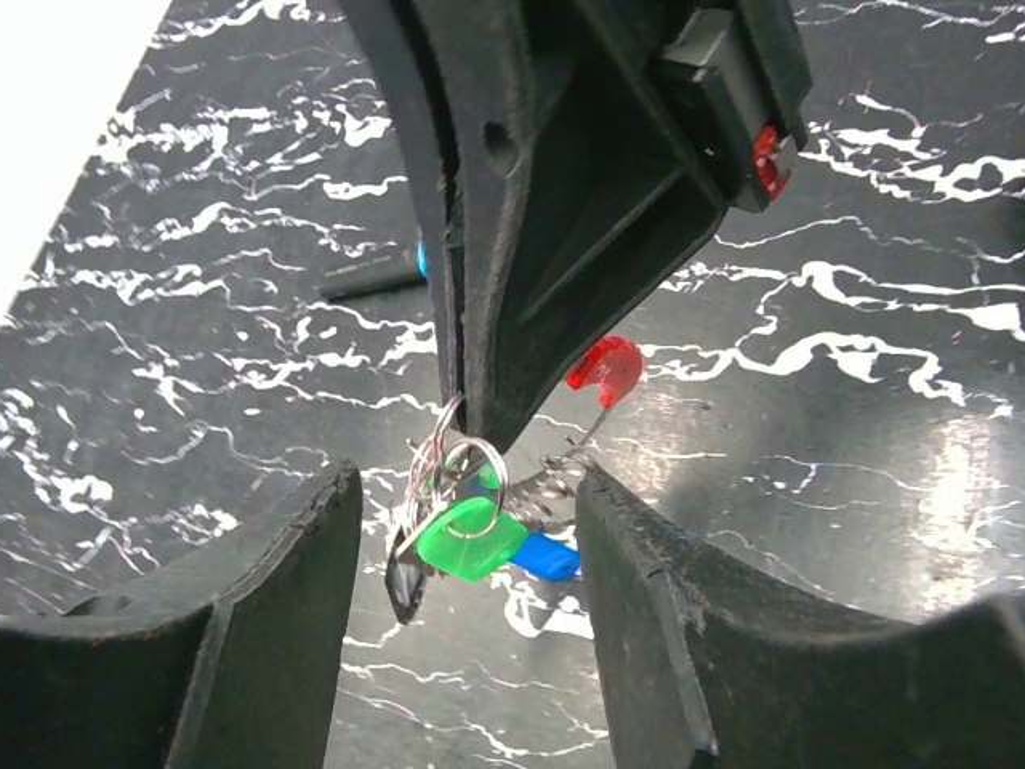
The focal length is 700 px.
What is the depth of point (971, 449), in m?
0.29
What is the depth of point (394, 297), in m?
0.43
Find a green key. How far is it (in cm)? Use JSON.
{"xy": [468, 556], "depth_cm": 16.9}
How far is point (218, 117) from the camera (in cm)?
56.7
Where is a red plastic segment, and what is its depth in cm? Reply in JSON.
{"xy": [610, 367], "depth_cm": 22.2}
